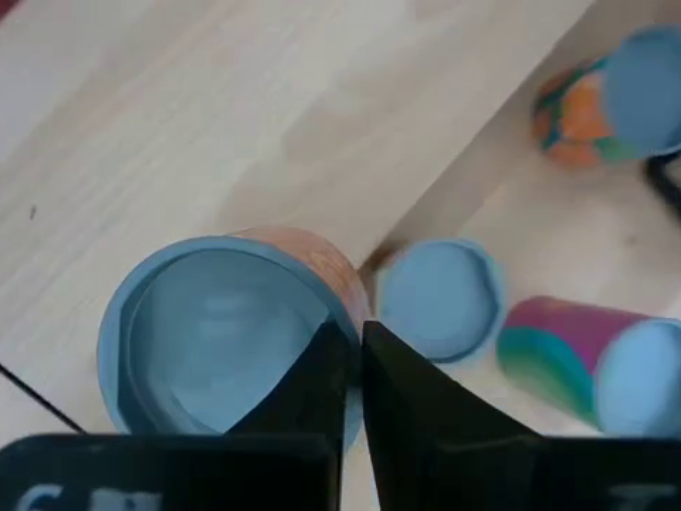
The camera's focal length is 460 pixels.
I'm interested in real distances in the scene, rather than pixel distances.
- the spot at x=468, y=94 to the spot at x=541, y=402 straight line: 19.9 cm
- farther from viewpoint the spot at x=653, y=274 vs the spot at x=555, y=328: The spot at x=653, y=274
- farther from lens, the spot at x=468, y=94 or the spot at x=50, y=90: The spot at x=468, y=94
- spatial distance the spot at x=50, y=90 to the spot at x=214, y=39: 7.9 cm
